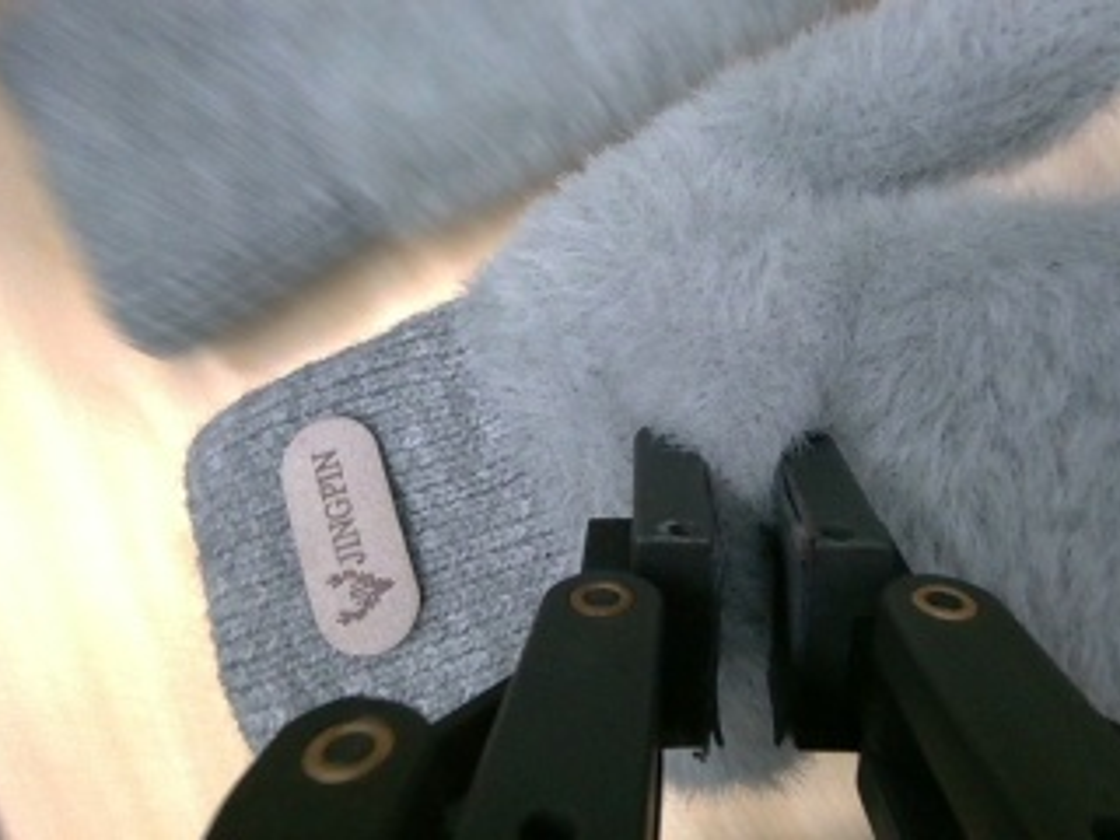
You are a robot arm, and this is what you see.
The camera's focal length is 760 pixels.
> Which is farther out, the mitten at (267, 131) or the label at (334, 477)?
The mitten
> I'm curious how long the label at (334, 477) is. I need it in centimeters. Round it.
Roughly 3 centimeters
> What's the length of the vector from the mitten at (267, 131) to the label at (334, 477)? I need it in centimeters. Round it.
Roughly 9 centimeters
